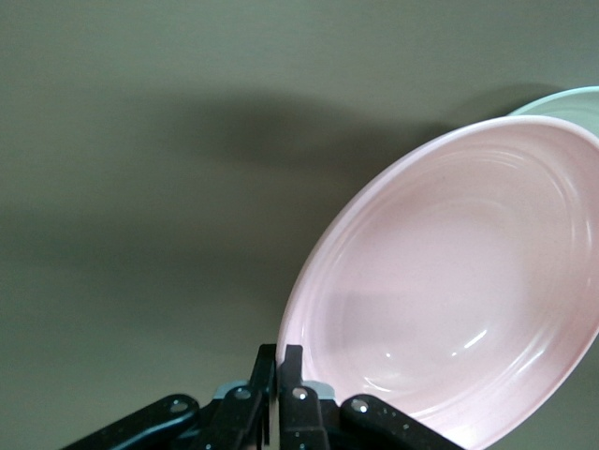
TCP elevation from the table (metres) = 0.108
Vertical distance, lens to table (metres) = 0.231
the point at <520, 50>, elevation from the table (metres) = 0.000
